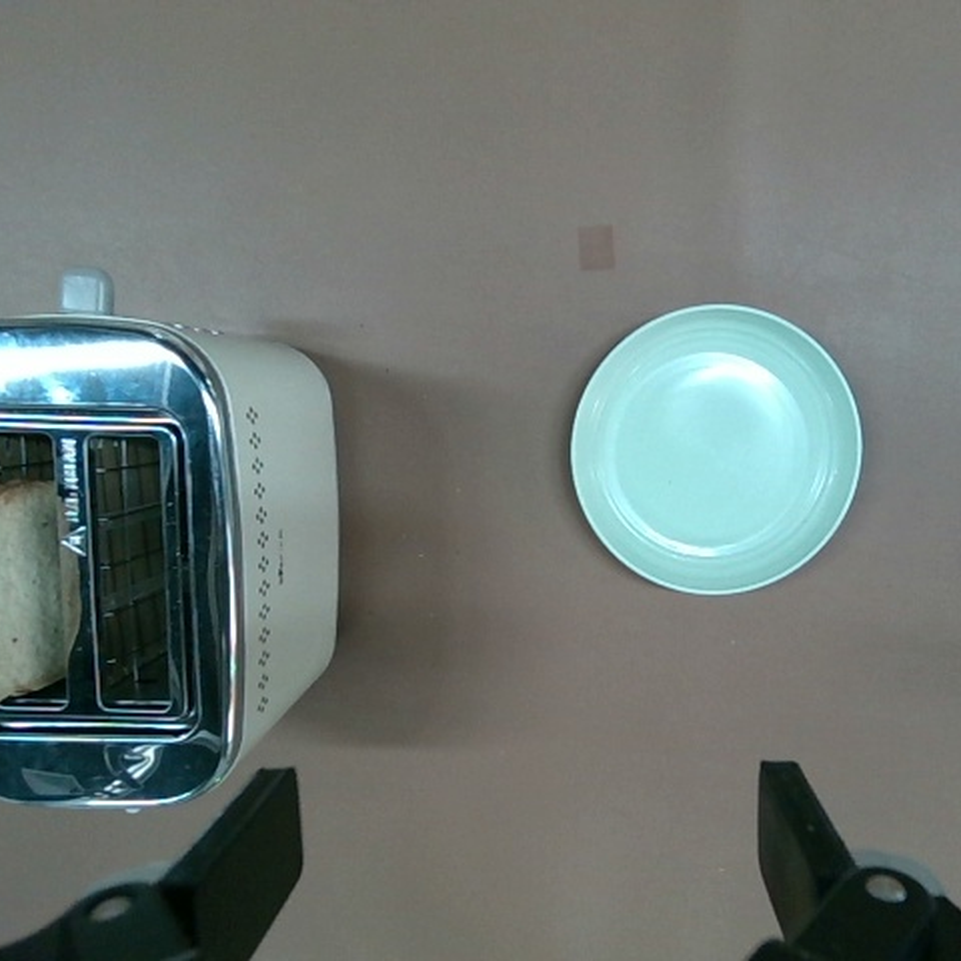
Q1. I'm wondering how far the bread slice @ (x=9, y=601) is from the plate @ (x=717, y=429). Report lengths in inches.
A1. 16.6

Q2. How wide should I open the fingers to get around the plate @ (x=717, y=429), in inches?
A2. 7.9

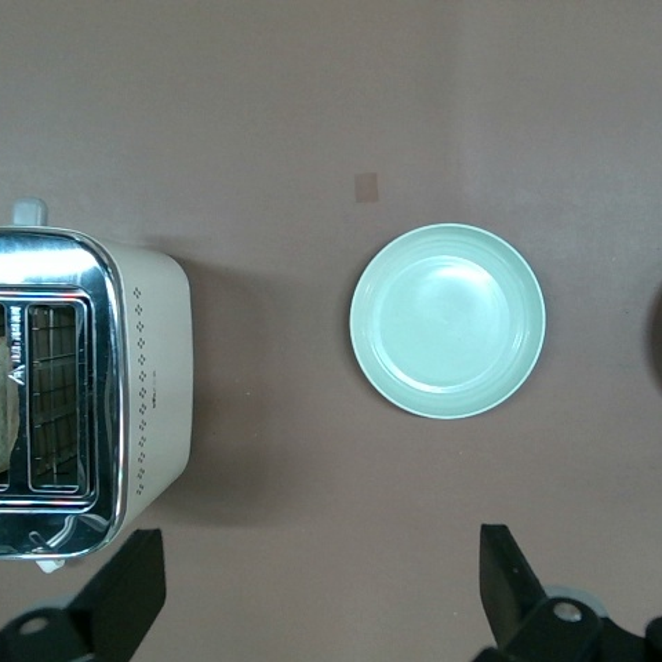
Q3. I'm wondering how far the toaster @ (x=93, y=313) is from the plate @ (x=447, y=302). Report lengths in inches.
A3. 13.2

